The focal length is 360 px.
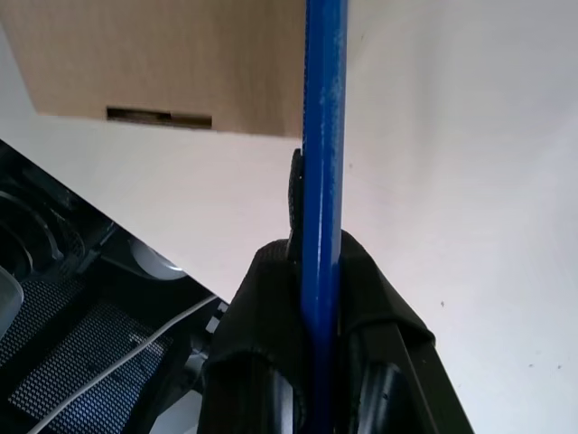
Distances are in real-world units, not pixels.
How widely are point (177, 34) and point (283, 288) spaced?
74 millimetres

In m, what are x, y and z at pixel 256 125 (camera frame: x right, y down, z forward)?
(-0.008, -0.027, 0.106)

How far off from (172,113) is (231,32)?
1.19 inches

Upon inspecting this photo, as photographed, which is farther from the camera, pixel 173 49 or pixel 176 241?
pixel 176 241

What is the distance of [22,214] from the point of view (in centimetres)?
29.9

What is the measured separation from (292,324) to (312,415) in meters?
0.016

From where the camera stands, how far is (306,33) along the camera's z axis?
2.60 inches

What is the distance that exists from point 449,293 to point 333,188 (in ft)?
0.496

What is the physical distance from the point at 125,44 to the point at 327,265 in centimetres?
8.4

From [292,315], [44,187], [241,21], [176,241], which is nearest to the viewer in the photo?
[292,315]

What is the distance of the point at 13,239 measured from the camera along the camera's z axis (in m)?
0.290

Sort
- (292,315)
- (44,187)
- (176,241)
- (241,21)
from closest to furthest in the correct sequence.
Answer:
(292,315) → (241,21) → (176,241) → (44,187)

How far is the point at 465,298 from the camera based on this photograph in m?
0.186

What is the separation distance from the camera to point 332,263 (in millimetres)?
64

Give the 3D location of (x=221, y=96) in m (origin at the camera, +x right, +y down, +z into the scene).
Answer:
(-0.018, -0.034, 0.103)

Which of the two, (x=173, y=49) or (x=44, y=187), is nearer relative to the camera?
(x=173, y=49)

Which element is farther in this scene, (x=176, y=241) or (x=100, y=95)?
(x=176, y=241)

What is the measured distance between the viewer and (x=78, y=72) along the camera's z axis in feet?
0.346

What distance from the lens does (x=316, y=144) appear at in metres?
0.065

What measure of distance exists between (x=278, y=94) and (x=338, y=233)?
0.170 ft

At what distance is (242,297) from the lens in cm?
6.7

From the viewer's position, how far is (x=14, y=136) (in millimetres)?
205

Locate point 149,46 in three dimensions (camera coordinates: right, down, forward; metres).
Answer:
(-0.037, -0.046, 0.098)
